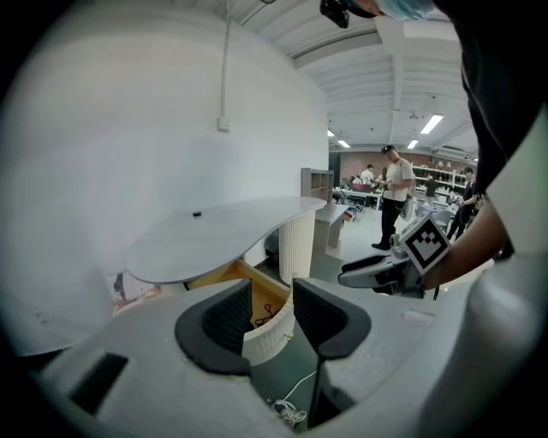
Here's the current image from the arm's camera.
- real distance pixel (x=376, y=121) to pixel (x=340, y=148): 2768 millimetres.
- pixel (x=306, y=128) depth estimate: 1505 millimetres.
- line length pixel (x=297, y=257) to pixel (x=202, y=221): 769 millimetres.
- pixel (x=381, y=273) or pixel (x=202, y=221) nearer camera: Pixel (x=381, y=273).
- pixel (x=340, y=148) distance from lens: 5481 millimetres.
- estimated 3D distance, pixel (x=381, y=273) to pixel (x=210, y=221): 644 millimetres.
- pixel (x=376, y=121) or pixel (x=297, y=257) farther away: Pixel (x=376, y=121).
